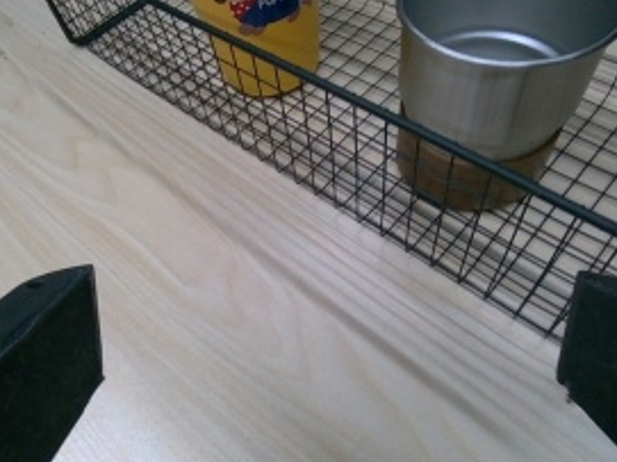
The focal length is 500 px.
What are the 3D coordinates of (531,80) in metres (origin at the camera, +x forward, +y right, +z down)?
(0.164, 0.071, -0.048)

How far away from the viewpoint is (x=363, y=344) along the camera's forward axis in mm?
202

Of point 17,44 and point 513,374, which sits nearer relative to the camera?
point 513,374

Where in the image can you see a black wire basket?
(529, 217)

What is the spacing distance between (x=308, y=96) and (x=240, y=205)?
0.276 feet

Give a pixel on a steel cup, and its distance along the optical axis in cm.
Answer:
(506, 71), 16.2 cm

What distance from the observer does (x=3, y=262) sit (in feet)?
0.805

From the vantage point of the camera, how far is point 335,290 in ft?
0.716

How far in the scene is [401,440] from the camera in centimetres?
18.0

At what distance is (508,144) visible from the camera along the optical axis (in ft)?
0.634

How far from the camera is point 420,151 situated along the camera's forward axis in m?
0.217

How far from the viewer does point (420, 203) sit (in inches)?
9.47

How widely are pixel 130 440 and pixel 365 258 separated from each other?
12.4 cm

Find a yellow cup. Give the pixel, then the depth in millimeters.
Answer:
(253, 26), 249 millimeters

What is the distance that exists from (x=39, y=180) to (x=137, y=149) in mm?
59

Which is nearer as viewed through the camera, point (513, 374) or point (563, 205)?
point (563, 205)

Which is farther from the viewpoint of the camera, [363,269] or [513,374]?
[363,269]

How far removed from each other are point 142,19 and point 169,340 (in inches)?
10.05

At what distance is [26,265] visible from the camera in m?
0.242

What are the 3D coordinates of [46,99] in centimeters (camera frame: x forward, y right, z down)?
(31.8, -17.3, -8.7)
